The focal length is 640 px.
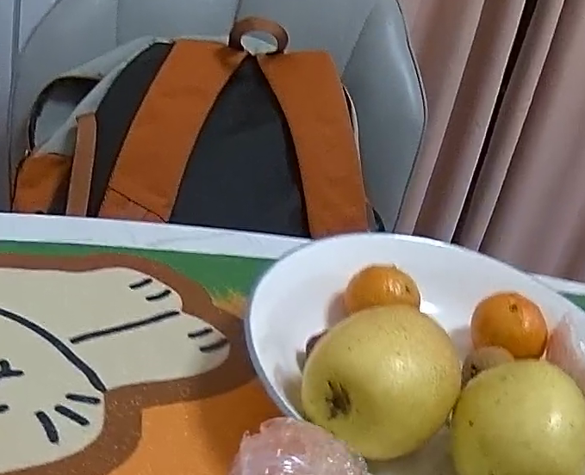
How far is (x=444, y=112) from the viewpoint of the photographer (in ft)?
5.03

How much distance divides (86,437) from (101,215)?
0.36 m

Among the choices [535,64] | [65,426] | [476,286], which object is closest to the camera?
[65,426]

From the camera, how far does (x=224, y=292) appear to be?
0.36m

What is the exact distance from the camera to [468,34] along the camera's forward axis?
1.43 meters

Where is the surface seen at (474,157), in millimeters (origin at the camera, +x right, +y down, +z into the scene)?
(454, -213, 1571)

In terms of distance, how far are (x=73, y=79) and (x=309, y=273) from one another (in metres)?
0.47

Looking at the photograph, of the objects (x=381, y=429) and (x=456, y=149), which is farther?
(x=456, y=149)

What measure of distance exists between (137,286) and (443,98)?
130.3 cm

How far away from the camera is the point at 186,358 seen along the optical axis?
1.001 ft

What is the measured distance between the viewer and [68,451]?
23.9 cm

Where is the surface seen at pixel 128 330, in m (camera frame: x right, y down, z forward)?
(-0.083, 0.046, 0.316)

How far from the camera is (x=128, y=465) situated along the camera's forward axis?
0.24 meters

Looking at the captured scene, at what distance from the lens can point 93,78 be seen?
2.202 feet

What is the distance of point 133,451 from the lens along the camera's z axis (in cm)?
24.7

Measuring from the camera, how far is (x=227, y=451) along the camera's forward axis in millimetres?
257

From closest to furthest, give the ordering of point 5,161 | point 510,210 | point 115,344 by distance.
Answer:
point 115,344 < point 5,161 < point 510,210

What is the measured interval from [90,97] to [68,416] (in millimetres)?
470

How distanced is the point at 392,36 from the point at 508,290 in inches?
18.10

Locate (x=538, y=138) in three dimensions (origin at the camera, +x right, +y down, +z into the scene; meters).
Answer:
(0.632, -0.274, 1.577)

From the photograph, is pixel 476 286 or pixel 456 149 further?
pixel 456 149

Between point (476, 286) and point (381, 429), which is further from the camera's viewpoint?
point (476, 286)
